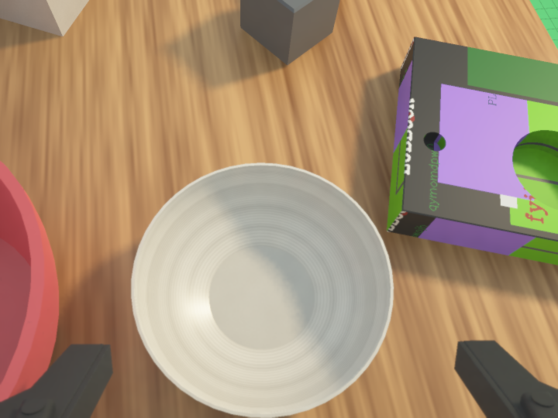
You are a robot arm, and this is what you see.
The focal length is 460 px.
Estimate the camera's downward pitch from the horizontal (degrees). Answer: 64
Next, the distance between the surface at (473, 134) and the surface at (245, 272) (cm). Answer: 12.1
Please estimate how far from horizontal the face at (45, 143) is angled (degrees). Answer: 0
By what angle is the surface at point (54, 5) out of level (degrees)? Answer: 90
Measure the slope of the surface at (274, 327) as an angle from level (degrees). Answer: 0
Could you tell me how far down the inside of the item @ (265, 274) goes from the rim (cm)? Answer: 2.8
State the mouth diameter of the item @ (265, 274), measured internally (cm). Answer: 9.2
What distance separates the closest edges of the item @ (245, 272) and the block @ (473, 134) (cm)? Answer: 1.9
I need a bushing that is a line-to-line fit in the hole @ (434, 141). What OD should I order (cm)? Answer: 1.0
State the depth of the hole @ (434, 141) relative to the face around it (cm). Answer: 0.6
